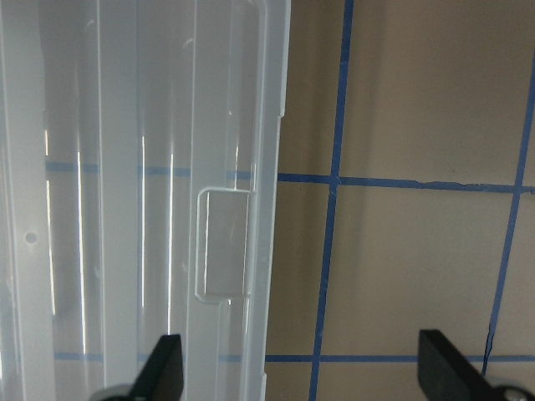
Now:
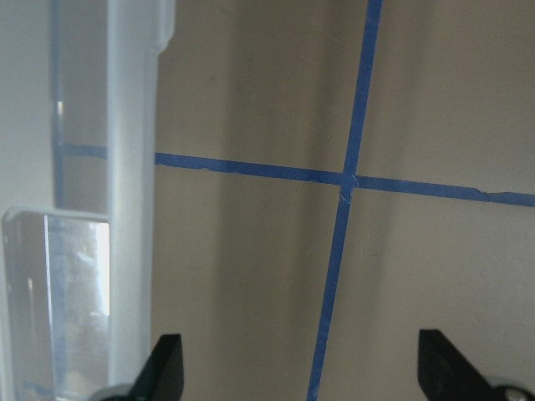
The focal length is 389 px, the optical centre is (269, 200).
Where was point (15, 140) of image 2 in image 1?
[103, 166]
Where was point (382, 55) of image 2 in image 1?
[350, 99]
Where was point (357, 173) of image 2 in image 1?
[339, 175]
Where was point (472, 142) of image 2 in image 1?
[410, 151]
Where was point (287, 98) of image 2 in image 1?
[292, 128]
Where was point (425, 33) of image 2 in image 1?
[375, 85]
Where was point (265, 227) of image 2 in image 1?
[280, 216]
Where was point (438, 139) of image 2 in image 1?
[389, 150]
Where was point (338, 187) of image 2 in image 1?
[328, 185]
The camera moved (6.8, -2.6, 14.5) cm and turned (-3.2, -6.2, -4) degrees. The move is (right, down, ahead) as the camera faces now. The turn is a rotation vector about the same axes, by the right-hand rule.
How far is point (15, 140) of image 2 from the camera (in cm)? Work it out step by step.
Match in image 1: (103, 166)
Lens distortion: small
Corrected for the turn = (103, 166) rotated by (3.2, 6.2, 4) degrees = (153, 136)
Parallax in x = 153 - 15 = 138 px
Pixels from centre = 153 - 269 = -116 px
Depth = (focal length · move right - pixels from centre · move ahead) / parallax = (389 · 6.8 - (-116) · 14.5) / 138 = (2645.2 - (-1682)) / 138 = 4327.2 / 138 = 31.4 cm
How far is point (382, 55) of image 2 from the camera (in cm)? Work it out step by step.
Match in image 1: (350, 99)
Lens distortion: small
Corrected for the turn = (350, 99) rotated by (3.2, 6.2, 4) degrees = (405, 80)
Parallax in y = 80 - 55 = 25 px
Pixels from centre = 80 - 200 = -120 px
Depth = (focal length · move down - pixels from centre · move ahead) / parallax = (389 · (-2.6) - (-120) · 14.5) / 25 = (-1011.4 - (-1740)) / 25 = 728.6 / 25 = 29.1 cm
